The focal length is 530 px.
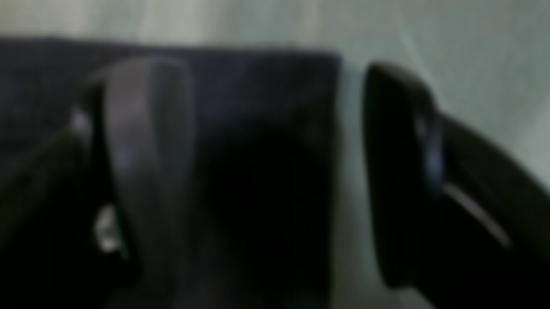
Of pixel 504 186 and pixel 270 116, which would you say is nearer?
pixel 504 186

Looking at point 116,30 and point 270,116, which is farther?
point 116,30

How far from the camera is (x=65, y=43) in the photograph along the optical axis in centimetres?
14.0

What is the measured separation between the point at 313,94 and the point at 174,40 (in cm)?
4.3

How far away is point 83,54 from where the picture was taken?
0.451 feet

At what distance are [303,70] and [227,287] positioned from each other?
52mm

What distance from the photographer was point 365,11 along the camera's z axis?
5.18 inches

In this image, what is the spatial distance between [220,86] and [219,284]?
0.145ft

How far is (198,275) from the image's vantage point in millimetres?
116

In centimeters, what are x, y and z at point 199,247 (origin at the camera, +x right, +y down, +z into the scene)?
(-1.6, 2.0, 11.7)

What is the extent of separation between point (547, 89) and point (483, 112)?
0.051ft

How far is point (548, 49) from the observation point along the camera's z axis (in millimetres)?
125

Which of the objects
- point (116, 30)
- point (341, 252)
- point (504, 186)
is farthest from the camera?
point (116, 30)

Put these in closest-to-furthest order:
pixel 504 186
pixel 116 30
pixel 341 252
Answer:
pixel 504 186
pixel 341 252
pixel 116 30

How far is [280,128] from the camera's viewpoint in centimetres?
11.7

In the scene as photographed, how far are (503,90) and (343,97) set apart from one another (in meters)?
0.040

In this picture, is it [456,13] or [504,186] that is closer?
[504,186]

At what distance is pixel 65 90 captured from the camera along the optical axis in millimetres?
131

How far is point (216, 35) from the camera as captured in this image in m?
0.136

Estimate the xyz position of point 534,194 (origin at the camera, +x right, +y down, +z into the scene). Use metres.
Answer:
(0.036, 0.006, 0.074)

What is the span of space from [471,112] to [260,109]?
0.051 metres

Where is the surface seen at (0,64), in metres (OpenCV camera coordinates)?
(-0.070, -0.023, 0.135)

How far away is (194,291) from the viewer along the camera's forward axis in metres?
0.116
